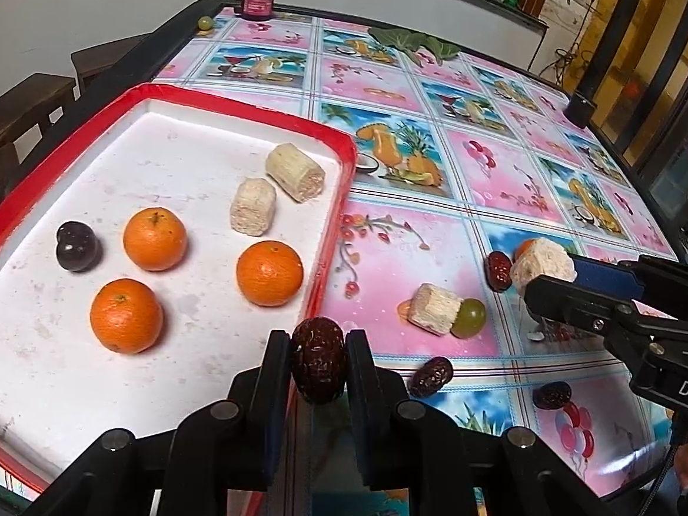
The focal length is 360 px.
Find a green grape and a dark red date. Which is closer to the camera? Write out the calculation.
Green grape: pixel (468, 318), depth: about 20.1 cm
Dark red date: pixel (318, 359), depth: about 11.2 cm
Depths: 11.2 < 20.1
Closer: dark red date
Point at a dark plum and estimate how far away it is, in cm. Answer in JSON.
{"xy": [77, 246], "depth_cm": 17.2}
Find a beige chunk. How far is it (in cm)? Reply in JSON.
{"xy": [433, 309], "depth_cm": 20.1}
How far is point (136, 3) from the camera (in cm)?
105.5
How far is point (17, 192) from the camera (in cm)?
17.7
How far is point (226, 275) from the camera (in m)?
0.21
